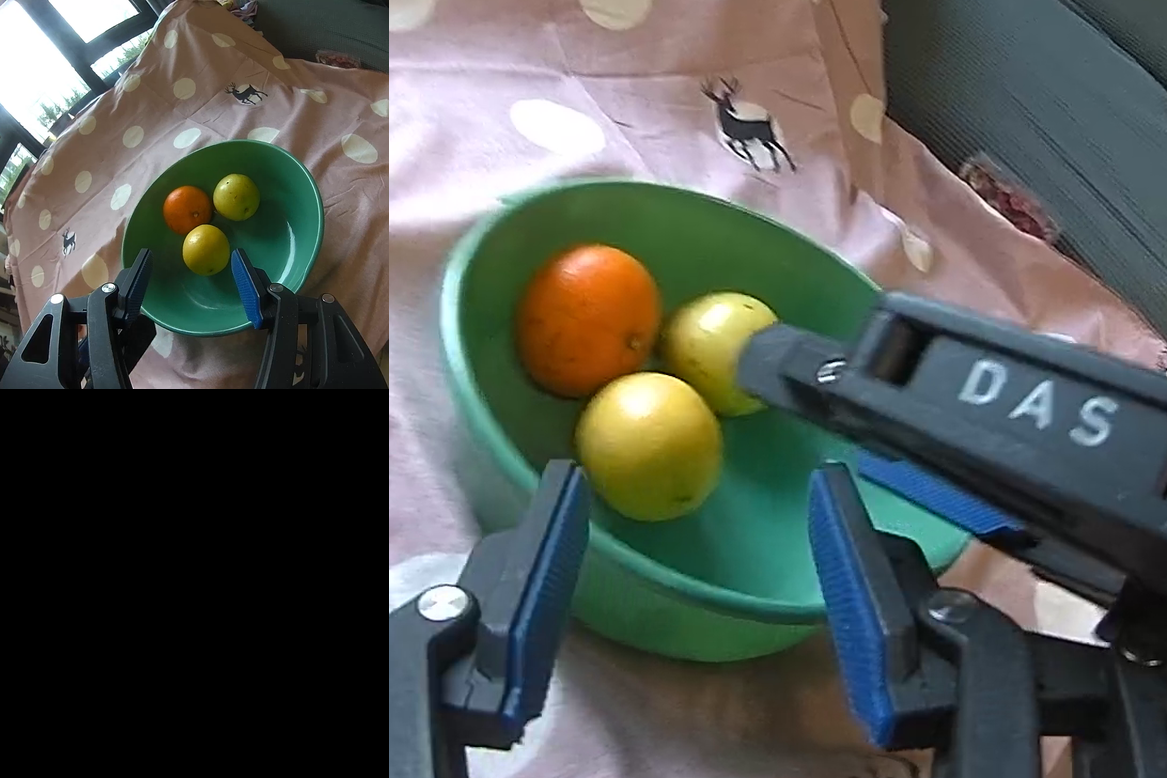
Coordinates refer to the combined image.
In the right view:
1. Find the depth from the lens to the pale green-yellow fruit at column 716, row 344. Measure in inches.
It's roughly 10.7 inches from the lens.
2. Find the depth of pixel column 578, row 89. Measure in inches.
It's roughly 17.6 inches from the lens.
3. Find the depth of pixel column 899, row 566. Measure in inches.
It's roughly 3.7 inches from the lens.
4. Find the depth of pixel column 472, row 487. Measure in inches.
It's roughly 7.3 inches from the lens.
